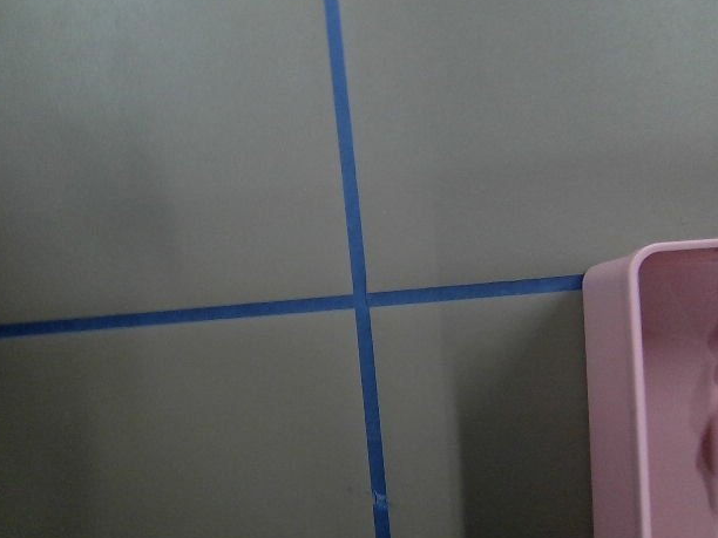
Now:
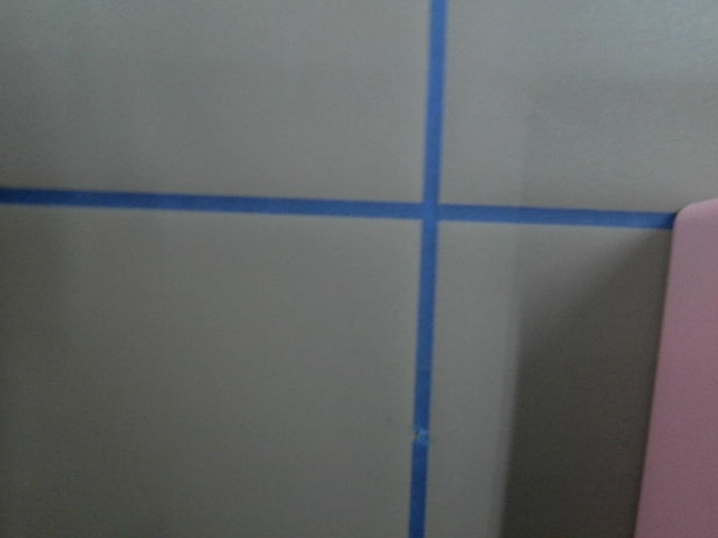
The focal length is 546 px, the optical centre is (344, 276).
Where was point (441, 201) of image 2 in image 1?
[369, 290]
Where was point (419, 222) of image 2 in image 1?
[353, 310]
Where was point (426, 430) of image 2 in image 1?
[384, 495]
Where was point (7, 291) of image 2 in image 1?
[32, 404]
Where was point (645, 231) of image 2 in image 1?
[556, 294]
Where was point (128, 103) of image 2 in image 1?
[109, 244]
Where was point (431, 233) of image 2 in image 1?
[364, 319]
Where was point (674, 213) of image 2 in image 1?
[580, 275]
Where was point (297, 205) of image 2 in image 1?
[249, 309]
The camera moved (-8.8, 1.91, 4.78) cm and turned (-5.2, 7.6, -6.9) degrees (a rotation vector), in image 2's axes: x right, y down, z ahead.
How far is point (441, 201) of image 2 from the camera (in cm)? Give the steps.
In image 1: (369, 290)
Lens distortion: small
Corrected for the turn = (369, 290) rotated by (5.2, -7.6, 6.9) degrees = (298, 239)
Parallax in x = 298 - 441 = -143 px
Pixels from centre = 298 - 344 = -46 px
Depth = (focal length * move right - pixels from centre * move ahead) / parallax = (546 * (-8.8) - (-46) * 4.78) / (-143) = (-4804.8 - (-219.88)) / (-143) = -4584.92 / (-143) = 32.1 cm
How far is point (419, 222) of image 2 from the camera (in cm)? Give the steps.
In image 1: (353, 310)
Lens distortion: small
Corrected for the turn = (353, 310) rotated by (5.2, -7.6, 6.9) degrees = (279, 257)
Parallax in x = 279 - 419 = -140 px
Pixels from centre = 279 - 344 = -65 px
Depth = (focal length * move right - pixels from centre * move ahead) / parallax = (546 * (-8.8) - (-65) * 4.78) / (-140) = (-4804.8 - (-310.7)) / (-140) = -4494.1 / (-140) = 32.1 cm
